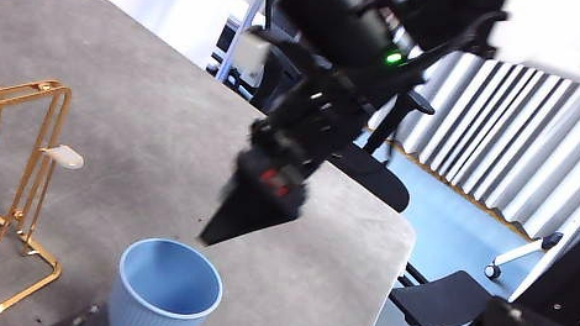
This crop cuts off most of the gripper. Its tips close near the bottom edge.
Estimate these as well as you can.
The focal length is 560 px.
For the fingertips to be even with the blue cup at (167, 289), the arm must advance 12.1 inches.
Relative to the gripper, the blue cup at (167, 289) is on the left.
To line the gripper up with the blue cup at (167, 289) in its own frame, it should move 4.4 inches to the left and 6.5 inches down.
